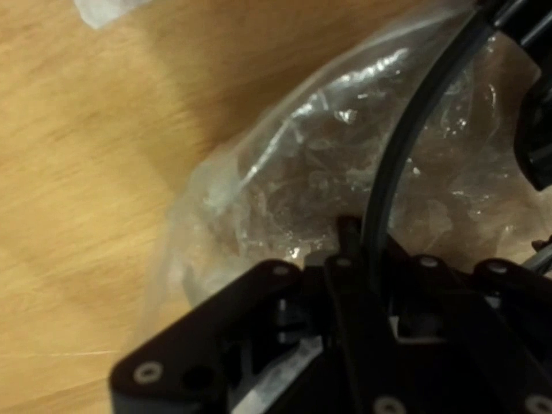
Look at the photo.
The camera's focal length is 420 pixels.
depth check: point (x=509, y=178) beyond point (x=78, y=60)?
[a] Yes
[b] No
[a] Yes
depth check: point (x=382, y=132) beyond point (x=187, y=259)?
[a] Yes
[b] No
[b] No
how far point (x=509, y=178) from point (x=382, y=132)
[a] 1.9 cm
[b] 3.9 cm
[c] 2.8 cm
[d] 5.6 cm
[d] 5.6 cm
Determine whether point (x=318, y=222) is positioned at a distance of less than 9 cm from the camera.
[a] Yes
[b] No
[b] No
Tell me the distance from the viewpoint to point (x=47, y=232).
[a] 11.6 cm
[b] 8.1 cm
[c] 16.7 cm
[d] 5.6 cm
[c] 16.7 cm
